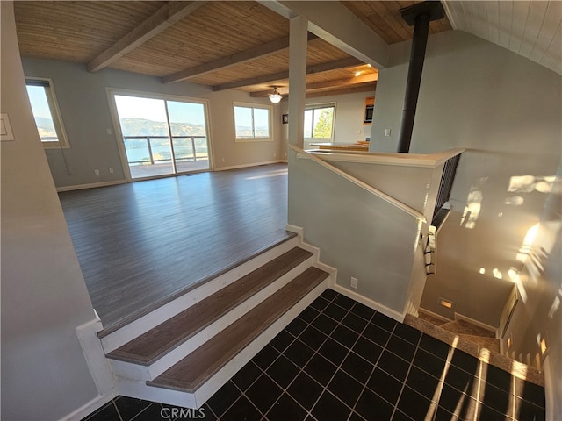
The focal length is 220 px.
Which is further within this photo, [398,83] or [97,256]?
[398,83]

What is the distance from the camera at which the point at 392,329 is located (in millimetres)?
1939

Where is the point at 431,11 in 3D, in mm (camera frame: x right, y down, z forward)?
(1682, -2221, 2441)

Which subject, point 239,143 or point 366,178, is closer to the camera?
point 366,178

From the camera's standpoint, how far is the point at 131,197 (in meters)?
3.97

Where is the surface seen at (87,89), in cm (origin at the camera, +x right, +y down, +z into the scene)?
(-386, -243, 436)

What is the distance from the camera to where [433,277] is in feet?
13.0

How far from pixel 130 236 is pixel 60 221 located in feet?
5.17

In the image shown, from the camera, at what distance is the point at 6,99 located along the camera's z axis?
0.85 meters

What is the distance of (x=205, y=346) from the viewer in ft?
5.00

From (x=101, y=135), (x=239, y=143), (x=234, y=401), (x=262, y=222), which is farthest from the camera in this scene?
(x=239, y=143)

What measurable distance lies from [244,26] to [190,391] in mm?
3793

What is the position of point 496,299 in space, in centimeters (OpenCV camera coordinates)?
(343, 142, 348)

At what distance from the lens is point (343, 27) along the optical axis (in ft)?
8.21

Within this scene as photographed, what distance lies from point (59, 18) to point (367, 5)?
353cm

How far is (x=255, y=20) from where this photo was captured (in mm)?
2689

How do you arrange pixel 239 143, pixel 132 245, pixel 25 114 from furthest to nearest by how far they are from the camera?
1. pixel 239 143
2. pixel 132 245
3. pixel 25 114

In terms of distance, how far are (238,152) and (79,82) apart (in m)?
3.94

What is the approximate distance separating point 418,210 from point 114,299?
2359 mm

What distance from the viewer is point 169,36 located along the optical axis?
310 cm

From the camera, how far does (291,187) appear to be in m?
2.50

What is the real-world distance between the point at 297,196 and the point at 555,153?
3.15 metres

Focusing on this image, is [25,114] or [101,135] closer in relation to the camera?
[25,114]
